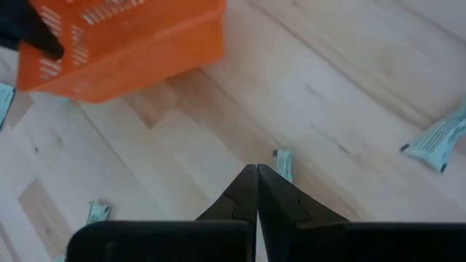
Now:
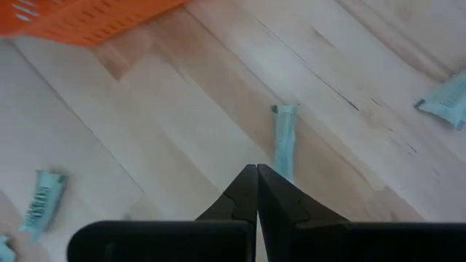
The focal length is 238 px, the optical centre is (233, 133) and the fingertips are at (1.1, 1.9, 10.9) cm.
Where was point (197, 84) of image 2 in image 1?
[212, 132]
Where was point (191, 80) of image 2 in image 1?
[208, 129]
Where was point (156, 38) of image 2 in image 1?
[180, 95]
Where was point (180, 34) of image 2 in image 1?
[199, 92]
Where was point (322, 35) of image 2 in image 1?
[316, 91]
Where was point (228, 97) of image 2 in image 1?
[237, 143]
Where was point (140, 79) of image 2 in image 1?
[167, 128]
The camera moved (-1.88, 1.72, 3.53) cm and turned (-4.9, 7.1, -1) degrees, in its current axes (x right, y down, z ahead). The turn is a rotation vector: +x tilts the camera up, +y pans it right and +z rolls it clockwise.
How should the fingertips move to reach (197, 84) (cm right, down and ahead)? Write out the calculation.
In image 1: (212, 132)
Lens distortion: small
Without the rotation = (212, 132) rotated by (4.9, -7.1, 1) degrees = (182, 111)
Parallax in y = 111 − 84 = 27 px
Pixels from centre = 111 − 133 = -22 px
Depth = (focal length × move down − pixels from centre × move ahead) / parallax = (238 × 1.72 − (-22) × 3.53) / 27 = (409.36 − (-77.66)) / 27 = 487.02 / 27 = 18.0 cm
Right of the camera = (x − centre x) × depth / focal length = (197 − 233) × 18.0 / 238 = -2.7 cm
Down from the camera = (y − centre y) × depth / focal length = (84 − 133) × 18.0 / 238 = -3.7 cm
Offset = (right, down, depth) − fingertips = (-2.7, -3.7, 18.0) − (1.1, 1.9, 10.9) = (-3.8, -5.6, 7.1) cm
Between the fingers? no
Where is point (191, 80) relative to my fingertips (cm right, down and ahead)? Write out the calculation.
In image 1: (208, 129)
Lens distortion: small
Without the rotation = (208, 129) rotated by (4.9, -7.1, 1) degrees = (178, 108)
Parallax in y = 108 − 80 = 28 px
Pixels from centre = 108 − 133 = -25 px
Depth = (focal length × move down − pixels from centre × move ahead) / parallax = (238 × 1.72 − (-25) × 3.53) / 28 = (409.36 − (-88.25)) / 28 = 497.61 / 28 = 17.8 cm
Right of the camera = (x − centre x) × depth / focal length = (191 − 233) × 17.8 / 238 = -3.1 cm
Down from the camera = (y − centre y) × depth / focal length = (80 − 133) × 17.8 / 238 = -4.0 cm
Offset = (right, down, depth) − fingertips = (-3.1, -4.0, 17.8) − (1.1, 1.9, 10.9) = (-4.2, -5.9, 6.9) cm
Between the fingers? no
